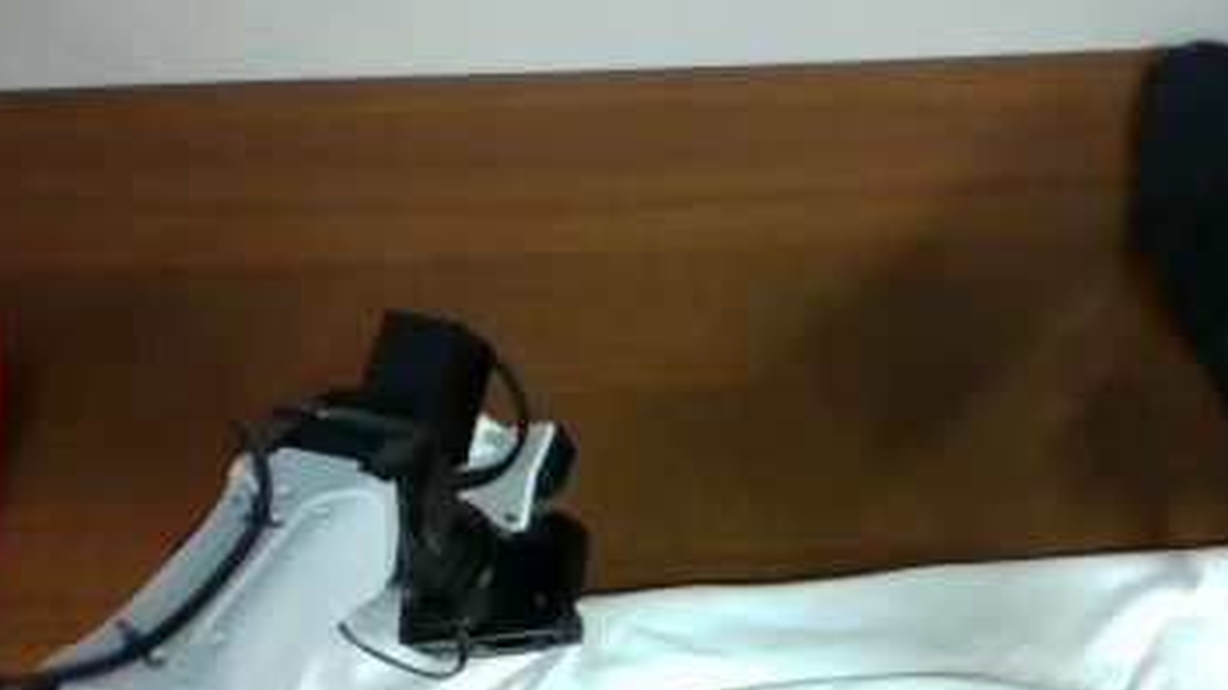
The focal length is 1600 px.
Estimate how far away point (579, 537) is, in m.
0.820
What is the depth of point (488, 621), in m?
0.806
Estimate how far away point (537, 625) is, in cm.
80.2
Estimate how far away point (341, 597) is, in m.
0.619
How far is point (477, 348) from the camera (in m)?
0.766
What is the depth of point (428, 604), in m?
0.779
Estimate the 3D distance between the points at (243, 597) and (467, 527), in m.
0.224
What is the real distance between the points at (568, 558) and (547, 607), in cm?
2.7
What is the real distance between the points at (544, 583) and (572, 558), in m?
0.019
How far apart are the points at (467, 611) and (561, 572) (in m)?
0.051
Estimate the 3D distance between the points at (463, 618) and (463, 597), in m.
0.020
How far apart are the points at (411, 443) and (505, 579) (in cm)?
15.1
